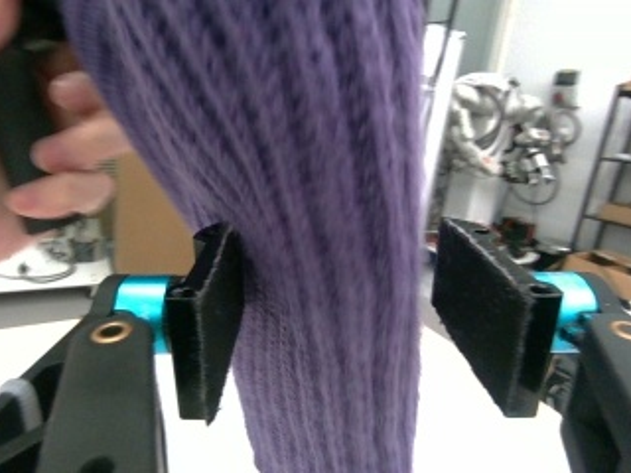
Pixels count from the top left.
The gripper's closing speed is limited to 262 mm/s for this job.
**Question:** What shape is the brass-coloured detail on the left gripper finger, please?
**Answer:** It is round, like a small ring.

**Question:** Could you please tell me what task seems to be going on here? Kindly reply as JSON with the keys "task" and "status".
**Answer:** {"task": "handling an item with a two-fingered gripper", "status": "the item is between the open fingers"}

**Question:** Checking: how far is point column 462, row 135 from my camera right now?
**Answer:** Roughly 262.1 cm from the viewpoint.

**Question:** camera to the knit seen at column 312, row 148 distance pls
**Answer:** It's roughly 9.5 cm from the lens.

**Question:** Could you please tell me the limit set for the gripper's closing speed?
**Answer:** 262 mm/s

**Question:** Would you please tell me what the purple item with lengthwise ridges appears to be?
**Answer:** It appears to be a piece of ribbed knitted fabric, perhaps part of a garment.

